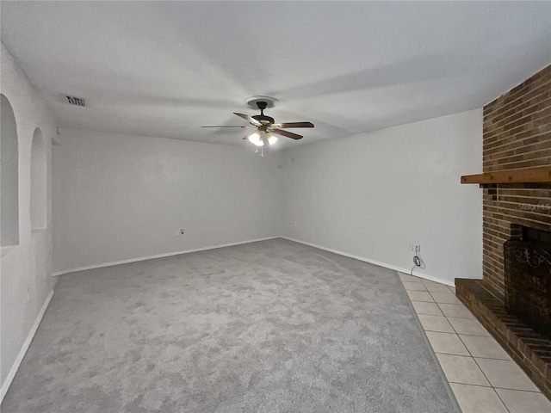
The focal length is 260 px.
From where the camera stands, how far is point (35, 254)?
8.36ft

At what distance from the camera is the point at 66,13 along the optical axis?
142cm

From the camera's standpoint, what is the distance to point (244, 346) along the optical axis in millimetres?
2182

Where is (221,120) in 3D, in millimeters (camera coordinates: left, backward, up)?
(723, -3529, 1162)

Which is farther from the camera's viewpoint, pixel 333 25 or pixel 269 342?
pixel 269 342

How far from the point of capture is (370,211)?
4402mm

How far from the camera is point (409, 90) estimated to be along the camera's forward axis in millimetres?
2553

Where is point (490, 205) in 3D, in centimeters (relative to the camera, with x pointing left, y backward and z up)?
(-238, -291, 1)

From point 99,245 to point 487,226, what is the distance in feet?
17.9

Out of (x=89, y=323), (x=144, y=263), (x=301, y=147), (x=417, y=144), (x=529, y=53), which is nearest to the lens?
(x=529, y=53)

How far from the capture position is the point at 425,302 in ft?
9.65

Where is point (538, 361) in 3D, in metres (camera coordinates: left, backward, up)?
(-1.72, -1.72, -1.02)

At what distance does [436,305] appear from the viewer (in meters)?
2.88

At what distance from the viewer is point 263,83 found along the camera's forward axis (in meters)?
2.34

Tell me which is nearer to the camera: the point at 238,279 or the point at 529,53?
the point at 529,53

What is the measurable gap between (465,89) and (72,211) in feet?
17.5

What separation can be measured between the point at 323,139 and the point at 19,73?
4249 mm

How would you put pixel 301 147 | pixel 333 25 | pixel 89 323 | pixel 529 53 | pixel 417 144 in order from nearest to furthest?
pixel 333 25, pixel 529 53, pixel 89 323, pixel 417 144, pixel 301 147

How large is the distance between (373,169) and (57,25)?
13.2ft

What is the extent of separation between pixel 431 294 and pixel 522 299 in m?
1.01

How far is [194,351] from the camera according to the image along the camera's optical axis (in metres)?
2.12

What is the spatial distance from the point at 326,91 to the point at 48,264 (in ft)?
12.1

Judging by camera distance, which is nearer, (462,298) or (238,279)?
(462,298)
